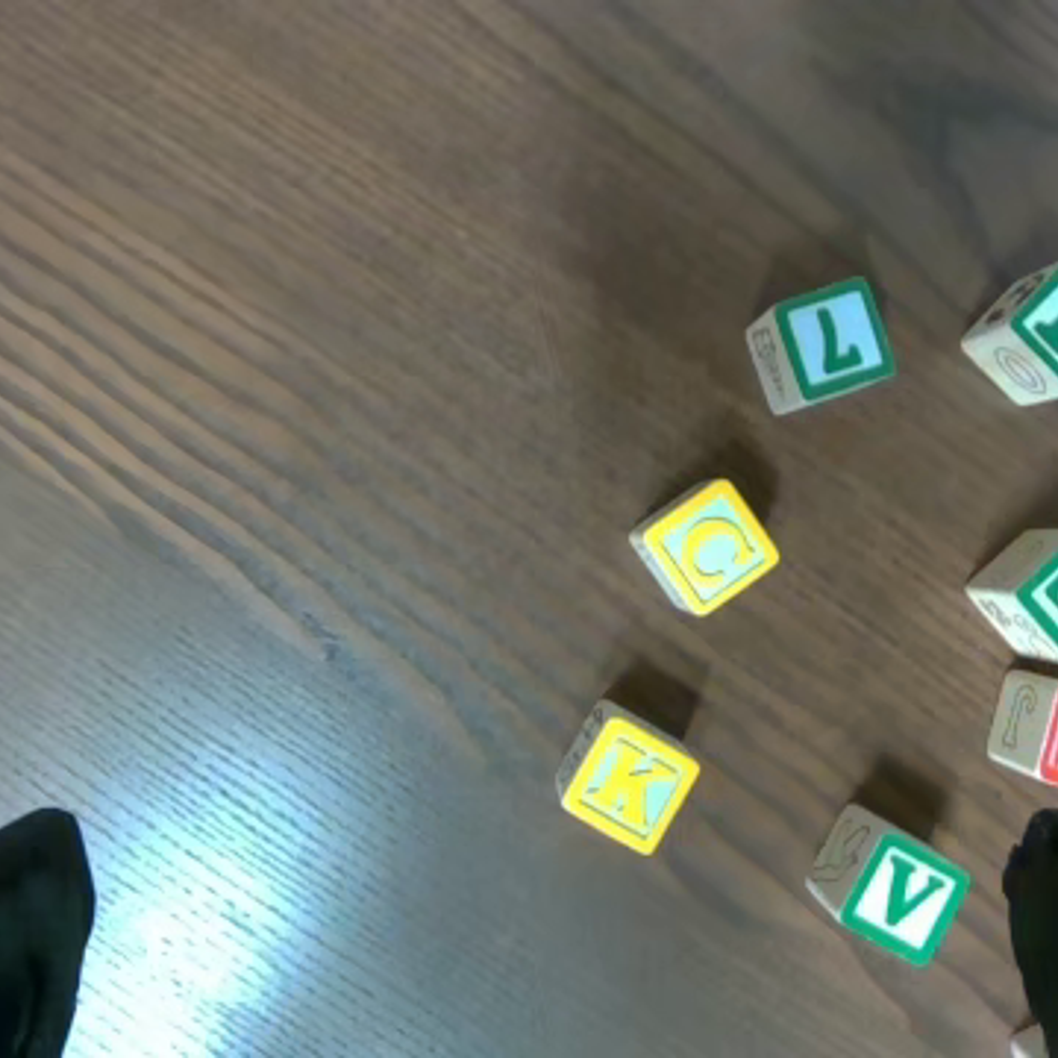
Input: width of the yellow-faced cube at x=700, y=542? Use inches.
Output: 1.2
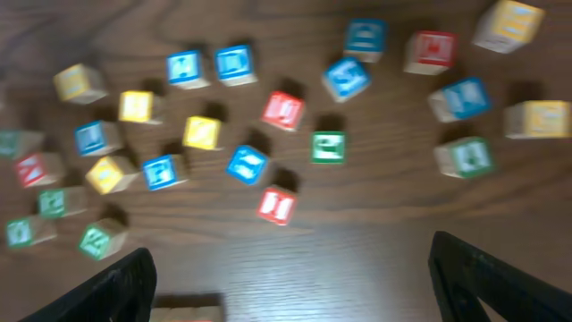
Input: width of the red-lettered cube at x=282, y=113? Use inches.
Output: 1.4
